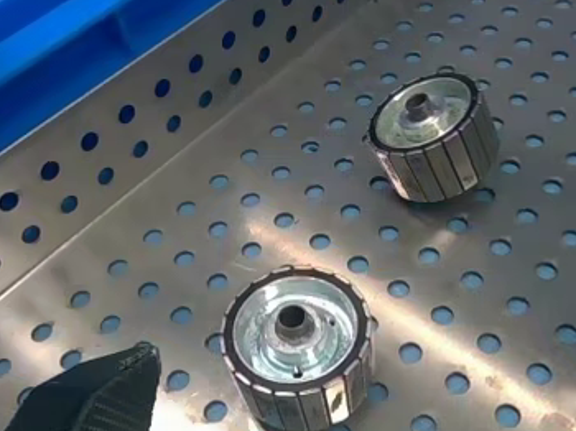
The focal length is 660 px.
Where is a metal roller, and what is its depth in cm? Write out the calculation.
Position in the image: (297, 331)
Opposite edges: (224, 349), (371, 349)
Span in pixels = 371 - 224 = 147 px
Real span: about 3.9 cm
Distance from the camera = focal length * real span / span in pixels = 660 * 3.9 / 147 = 17.5 cm
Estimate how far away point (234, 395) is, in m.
0.198
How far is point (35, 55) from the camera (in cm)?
19.4
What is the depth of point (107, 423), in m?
0.079
